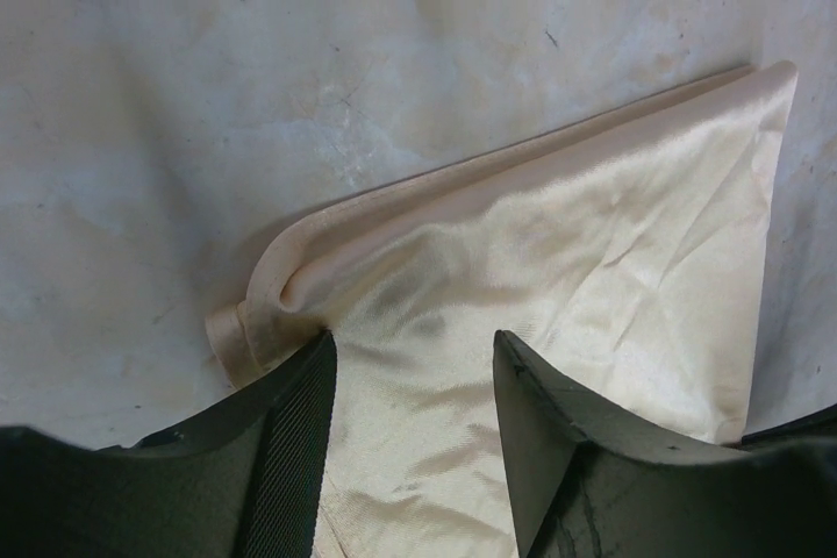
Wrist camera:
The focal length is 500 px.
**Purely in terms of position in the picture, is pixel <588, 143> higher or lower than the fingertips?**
higher

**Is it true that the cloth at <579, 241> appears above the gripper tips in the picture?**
yep

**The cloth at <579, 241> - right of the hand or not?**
yep

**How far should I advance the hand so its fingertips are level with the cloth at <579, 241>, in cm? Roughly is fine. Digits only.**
5

